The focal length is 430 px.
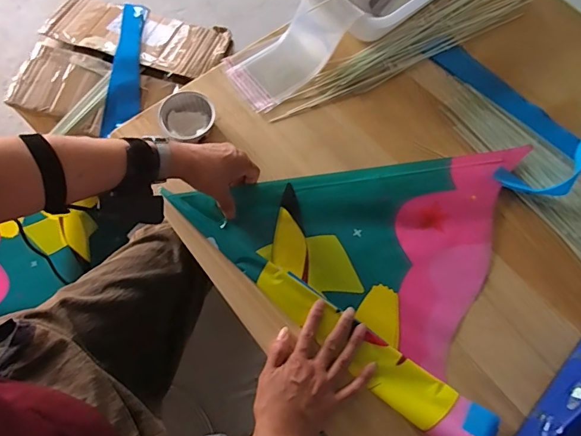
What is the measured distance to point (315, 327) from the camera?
0.561 metres

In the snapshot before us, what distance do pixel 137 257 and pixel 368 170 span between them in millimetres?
372

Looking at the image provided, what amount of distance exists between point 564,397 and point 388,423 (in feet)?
0.667

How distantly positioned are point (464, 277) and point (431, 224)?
0.086 meters

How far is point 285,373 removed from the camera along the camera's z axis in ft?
1.738

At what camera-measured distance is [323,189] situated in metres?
0.625

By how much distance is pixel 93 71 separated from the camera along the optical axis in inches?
35.99

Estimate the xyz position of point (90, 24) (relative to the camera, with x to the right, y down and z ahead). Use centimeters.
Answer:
(-46.7, -45.2, 97.8)

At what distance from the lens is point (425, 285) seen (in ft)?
1.971

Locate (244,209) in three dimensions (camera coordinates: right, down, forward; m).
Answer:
(-0.067, -0.012, 0.615)

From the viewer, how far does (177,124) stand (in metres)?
0.662

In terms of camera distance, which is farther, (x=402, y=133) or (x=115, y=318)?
(x=402, y=133)

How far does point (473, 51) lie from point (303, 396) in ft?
2.018

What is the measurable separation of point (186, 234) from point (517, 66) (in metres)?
0.606

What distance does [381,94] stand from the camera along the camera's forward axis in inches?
27.70

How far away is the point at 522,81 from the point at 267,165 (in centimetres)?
44.3

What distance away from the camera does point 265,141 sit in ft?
2.200

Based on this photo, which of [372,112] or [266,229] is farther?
[372,112]

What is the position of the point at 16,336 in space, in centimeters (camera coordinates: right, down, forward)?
(-32.3, 13.9, 48.5)

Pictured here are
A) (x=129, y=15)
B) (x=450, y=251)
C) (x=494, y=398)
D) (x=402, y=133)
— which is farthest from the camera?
(x=129, y=15)

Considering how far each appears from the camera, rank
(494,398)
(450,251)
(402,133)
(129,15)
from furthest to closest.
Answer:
(129,15) → (402,133) → (450,251) → (494,398)

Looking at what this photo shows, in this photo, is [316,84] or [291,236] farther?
[316,84]

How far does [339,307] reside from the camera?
22.89 inches
